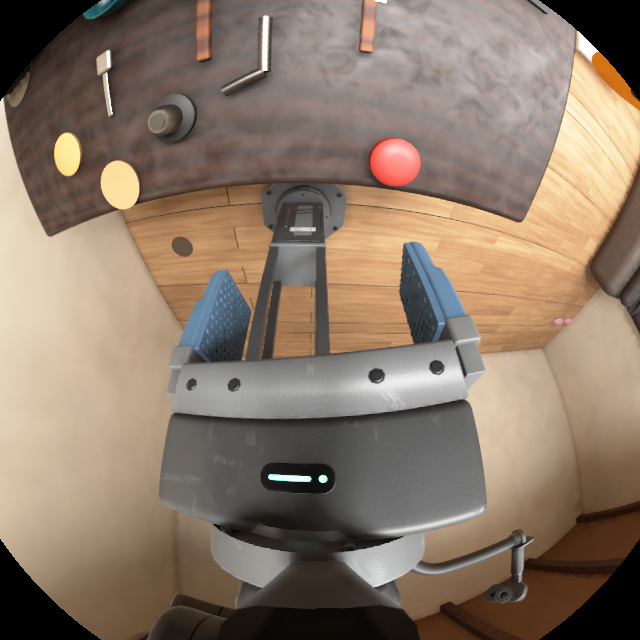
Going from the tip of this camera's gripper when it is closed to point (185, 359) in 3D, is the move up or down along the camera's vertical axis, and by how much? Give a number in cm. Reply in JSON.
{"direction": "down", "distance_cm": 3.9}

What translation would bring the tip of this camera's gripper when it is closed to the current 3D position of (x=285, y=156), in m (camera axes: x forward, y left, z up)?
(0.125, 0.044, 0.194)

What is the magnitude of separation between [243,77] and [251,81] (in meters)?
0.011

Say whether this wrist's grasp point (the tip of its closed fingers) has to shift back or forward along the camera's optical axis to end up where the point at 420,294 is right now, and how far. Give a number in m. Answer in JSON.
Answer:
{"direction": "back", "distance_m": 0.038}

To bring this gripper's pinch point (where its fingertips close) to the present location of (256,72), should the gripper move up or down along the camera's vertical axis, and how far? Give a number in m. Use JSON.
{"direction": "up", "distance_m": 0.256}

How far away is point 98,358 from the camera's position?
799 millimetres

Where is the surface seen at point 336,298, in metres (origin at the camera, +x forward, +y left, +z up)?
(1.500, -0.106, 0.139)

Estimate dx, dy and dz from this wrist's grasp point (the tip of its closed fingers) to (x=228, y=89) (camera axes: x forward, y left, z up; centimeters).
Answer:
(3.2, 10.5, 24.5)

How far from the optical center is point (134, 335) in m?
1.119

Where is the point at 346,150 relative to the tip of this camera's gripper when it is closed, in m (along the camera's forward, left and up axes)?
(0.119, -0.036, 0.199)

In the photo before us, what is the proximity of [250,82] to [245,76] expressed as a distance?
1.1 cm

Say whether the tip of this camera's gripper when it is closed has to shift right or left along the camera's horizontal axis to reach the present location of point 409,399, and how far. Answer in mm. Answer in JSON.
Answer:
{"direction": "right", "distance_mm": 25}

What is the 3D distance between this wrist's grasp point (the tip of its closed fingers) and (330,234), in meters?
1.021

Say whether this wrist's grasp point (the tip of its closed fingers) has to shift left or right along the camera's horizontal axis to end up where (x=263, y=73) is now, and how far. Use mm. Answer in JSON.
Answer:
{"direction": "left", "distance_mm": 62}

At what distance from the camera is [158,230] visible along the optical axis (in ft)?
3.335

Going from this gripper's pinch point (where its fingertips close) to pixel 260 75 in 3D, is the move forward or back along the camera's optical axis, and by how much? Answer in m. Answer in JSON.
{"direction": "forward", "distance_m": 0.024}

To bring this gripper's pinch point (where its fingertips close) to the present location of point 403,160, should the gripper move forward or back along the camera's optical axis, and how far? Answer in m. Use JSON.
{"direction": "forward", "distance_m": 0.106}

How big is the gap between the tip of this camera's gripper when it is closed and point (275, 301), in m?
0.582

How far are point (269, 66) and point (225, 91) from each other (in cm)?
5.9

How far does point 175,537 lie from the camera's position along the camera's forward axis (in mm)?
1016
